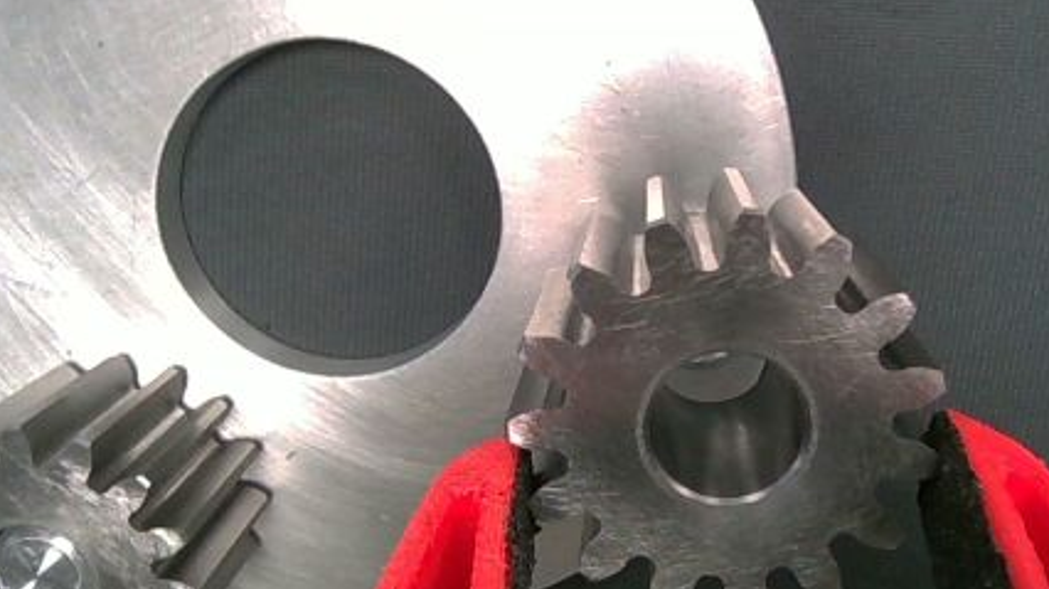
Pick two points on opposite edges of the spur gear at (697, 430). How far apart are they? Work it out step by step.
True size ≈ 3.8 cm
Endpoints: (585, 545), (863, 260)
Size in pixels = √((863 − 585)² + (545 − 260)²) = 398 px
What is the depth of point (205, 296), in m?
0.142
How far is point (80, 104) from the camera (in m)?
0.132
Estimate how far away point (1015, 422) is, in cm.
15.3
